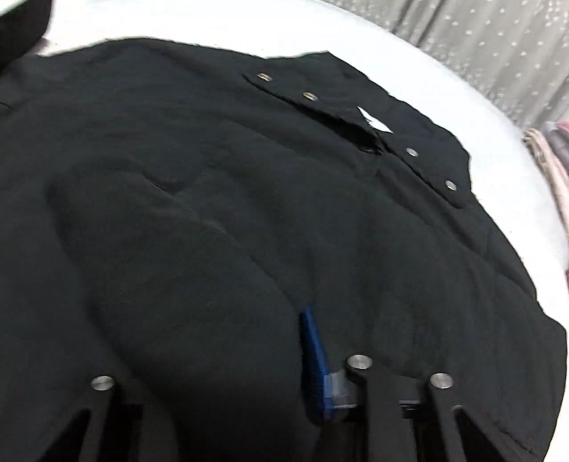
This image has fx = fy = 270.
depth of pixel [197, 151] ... 17.1 centimetres.
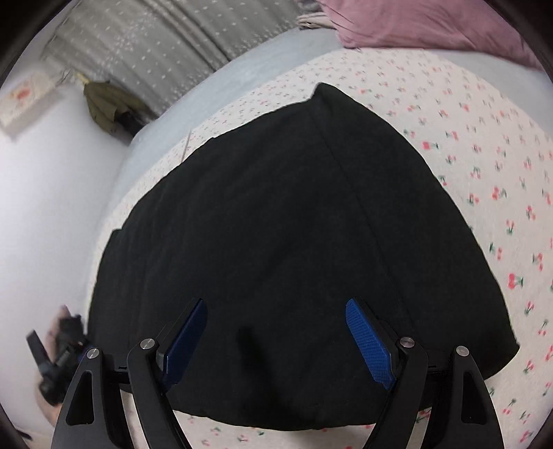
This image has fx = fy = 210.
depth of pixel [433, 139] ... 16.1 centimetres.
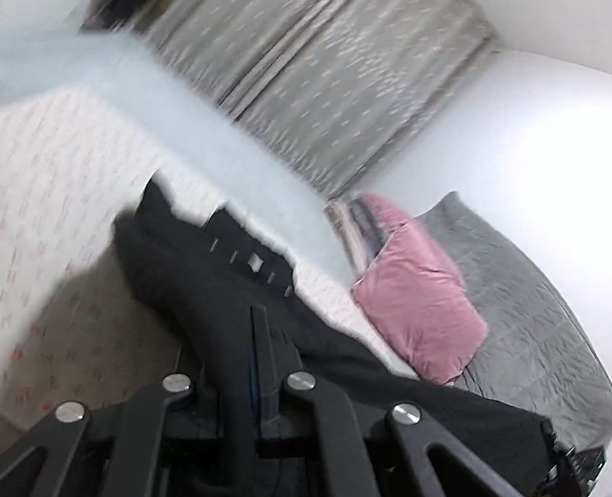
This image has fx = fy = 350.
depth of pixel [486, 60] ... 258.0 centimetres.
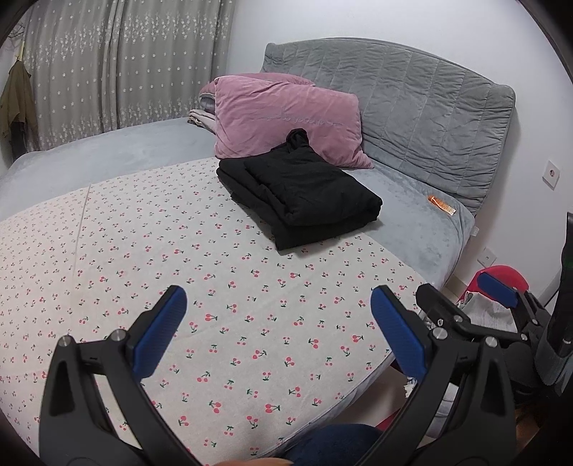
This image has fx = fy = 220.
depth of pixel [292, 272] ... 36.5 centimetres.
